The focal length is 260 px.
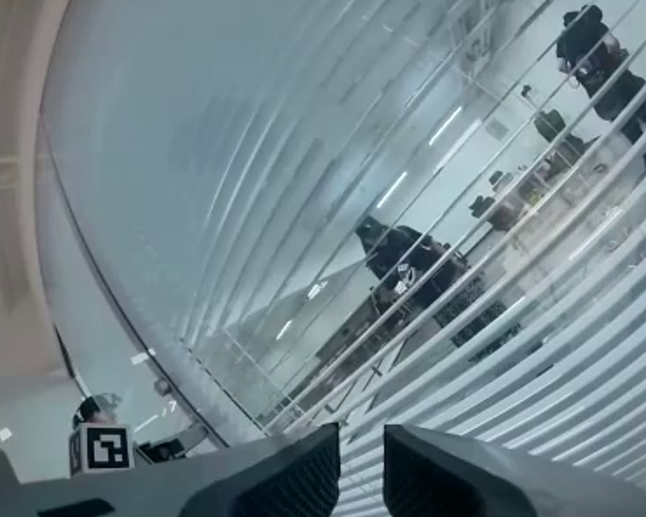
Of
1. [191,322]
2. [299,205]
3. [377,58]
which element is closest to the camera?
[377,58]

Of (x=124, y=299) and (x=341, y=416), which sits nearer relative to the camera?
(x=341, y=416)

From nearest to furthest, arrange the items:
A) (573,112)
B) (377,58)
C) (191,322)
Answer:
(573,112), (377,58), (191,322)

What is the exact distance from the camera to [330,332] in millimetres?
256

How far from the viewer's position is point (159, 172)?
13.23 inches

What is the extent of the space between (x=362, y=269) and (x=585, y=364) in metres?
0.205

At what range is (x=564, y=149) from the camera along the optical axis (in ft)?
0.437

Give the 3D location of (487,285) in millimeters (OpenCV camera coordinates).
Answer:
(123, 18, 174)

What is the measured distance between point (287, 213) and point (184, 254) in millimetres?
179

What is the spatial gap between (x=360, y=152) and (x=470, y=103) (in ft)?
0.299

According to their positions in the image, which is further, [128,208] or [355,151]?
[128,208]

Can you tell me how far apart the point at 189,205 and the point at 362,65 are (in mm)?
248

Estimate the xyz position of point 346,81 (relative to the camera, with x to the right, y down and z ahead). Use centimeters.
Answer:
(1.6, -14.8, 20.1)

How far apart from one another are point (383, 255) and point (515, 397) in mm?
169

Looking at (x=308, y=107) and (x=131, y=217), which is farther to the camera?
(x=131, y=217)

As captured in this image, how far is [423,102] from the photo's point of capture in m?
0.177

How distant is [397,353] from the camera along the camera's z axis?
0.732 feet

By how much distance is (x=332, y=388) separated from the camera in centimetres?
26.9

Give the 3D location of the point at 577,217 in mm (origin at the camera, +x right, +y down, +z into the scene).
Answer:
(173, -34, 135)

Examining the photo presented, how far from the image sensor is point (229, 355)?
13.53 inches

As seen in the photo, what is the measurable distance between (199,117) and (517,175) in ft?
1.059

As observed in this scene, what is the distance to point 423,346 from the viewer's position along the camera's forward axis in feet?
0.683

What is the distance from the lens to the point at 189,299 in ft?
1.171
